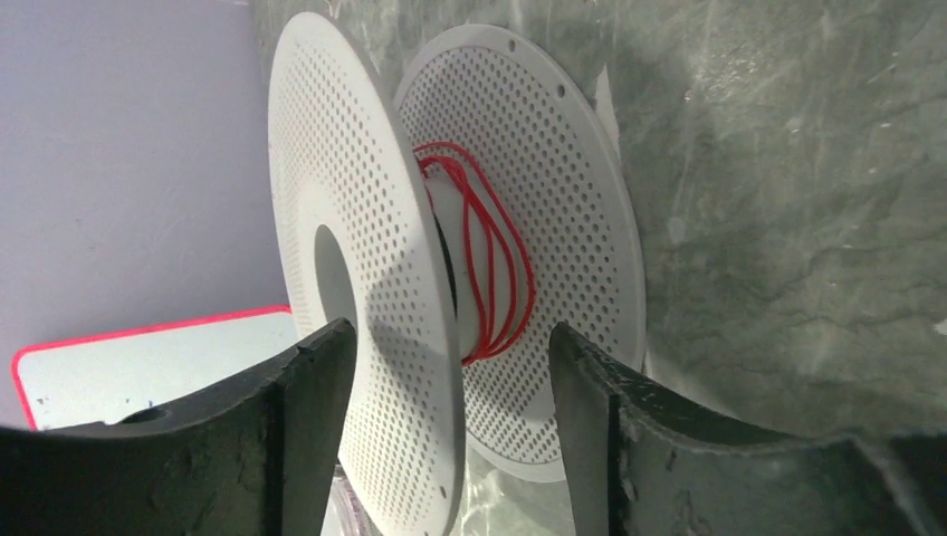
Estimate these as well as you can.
left or right of the jaws: the white perforated spool at 488,97
Tell me briefly.
Right.
How far is the white perforated spool at 488,97 in front of your fingers, counting only the gripper's forward direction (millimetres)? Tell me briefly.
91 mm forward.
